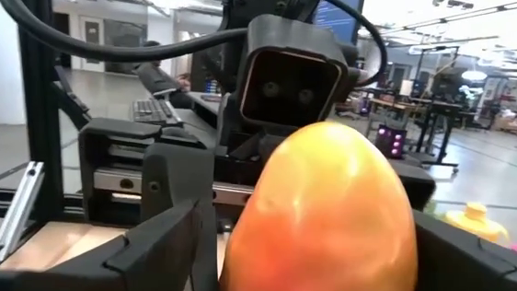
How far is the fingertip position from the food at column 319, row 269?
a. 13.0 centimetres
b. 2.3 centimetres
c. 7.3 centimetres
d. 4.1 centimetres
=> d
